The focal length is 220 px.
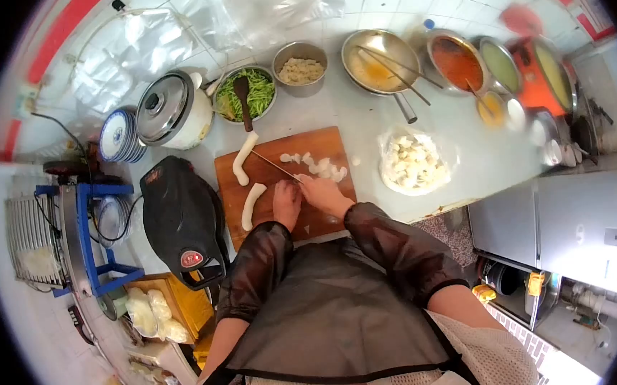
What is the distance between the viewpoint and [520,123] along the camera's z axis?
1.854ft

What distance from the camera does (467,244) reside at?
137.3 cm

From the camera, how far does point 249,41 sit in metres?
0.367

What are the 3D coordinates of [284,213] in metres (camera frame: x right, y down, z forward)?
(-0.060, 0.053, 0.548)

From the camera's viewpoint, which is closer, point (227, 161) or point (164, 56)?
point (164, 56)

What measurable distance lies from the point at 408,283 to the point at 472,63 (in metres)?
0.758

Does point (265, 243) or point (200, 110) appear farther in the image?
point (200, 110)

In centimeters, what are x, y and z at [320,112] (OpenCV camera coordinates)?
(3.6, -24.7, 65.2)

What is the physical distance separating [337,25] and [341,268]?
0.631m

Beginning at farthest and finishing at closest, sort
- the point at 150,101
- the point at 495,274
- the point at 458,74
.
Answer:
the point at 495,274, the point at 458,74, the point at 150,101

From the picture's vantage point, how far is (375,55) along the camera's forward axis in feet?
1.845

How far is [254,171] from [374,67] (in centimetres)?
50.0

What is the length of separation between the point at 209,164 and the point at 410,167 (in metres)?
0.622

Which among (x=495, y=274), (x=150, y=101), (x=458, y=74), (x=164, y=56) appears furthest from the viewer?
(x=495, y=274)

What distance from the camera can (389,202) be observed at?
638mm

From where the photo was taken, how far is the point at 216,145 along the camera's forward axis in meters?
0.659

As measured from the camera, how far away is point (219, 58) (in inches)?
20.70

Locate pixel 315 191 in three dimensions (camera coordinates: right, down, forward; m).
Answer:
(0.015, -0.002, 0.522)

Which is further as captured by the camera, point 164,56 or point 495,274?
point 495,274

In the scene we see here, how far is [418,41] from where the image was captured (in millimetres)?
514

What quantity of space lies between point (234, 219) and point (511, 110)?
110.6 cm

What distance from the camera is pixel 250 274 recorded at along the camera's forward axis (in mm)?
397

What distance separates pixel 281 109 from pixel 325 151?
7.83 inches
